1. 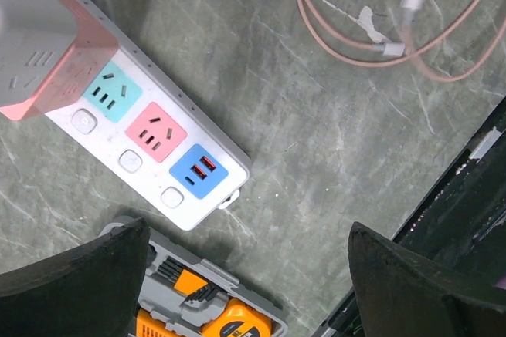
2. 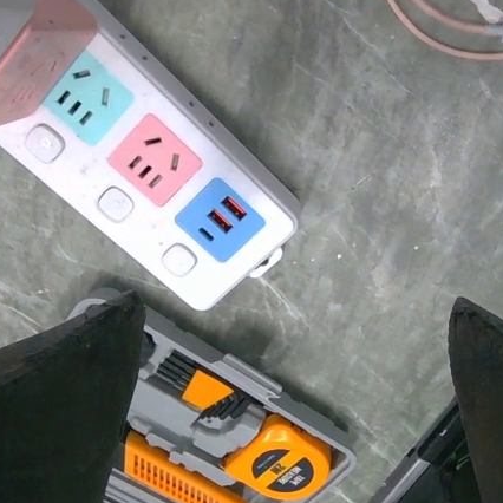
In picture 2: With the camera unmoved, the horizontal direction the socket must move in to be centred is right.
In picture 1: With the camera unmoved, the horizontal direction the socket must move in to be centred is right.
